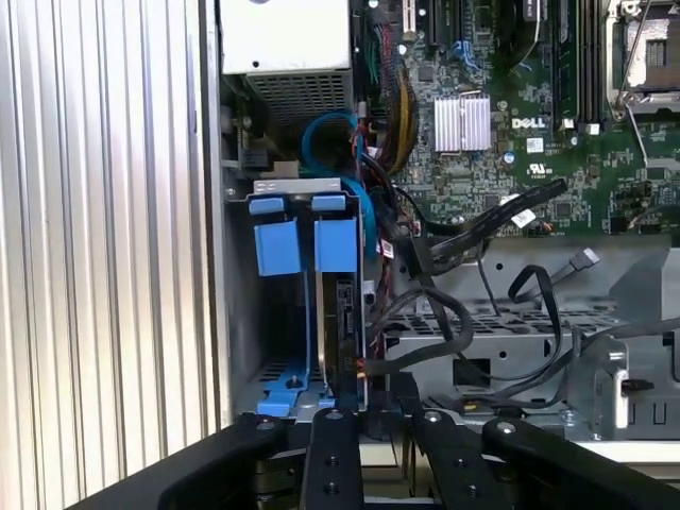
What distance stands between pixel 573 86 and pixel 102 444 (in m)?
0.497

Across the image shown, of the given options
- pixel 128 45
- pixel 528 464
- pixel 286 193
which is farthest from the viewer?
pixel 128 45

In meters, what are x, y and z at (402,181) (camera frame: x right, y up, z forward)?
(0.050, 0.064, 0.341)

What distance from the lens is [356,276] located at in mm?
217

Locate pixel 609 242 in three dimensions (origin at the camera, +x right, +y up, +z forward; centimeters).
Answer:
(22.1, 1.4, 34.3)

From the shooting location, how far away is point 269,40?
0.199m

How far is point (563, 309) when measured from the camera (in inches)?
13.71

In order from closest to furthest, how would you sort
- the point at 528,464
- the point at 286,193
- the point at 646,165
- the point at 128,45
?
the point at 528,464 < the point at 286,193 < the point at 646,165 < the point at 128,45

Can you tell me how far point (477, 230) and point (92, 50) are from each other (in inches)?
14.51

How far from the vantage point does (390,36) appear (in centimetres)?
26.5

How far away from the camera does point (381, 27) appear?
26.7 cm

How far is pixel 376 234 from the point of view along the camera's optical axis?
26.6 centimetres

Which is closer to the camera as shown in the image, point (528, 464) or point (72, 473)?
point (528, 464)

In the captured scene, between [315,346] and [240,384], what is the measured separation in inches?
2.01

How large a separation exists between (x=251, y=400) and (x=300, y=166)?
5.68 inches

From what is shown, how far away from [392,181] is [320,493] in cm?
28.7

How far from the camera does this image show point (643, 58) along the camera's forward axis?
1.069 feet

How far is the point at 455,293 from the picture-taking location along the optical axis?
35.5 cm

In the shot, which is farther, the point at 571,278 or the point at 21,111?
the point at 21,111

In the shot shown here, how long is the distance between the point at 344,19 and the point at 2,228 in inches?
14.55

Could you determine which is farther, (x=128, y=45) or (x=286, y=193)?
(x=128, y=45)

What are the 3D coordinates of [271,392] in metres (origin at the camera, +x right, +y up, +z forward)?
(-0.039, -0.074, 0.235)

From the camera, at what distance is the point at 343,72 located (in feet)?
0.659
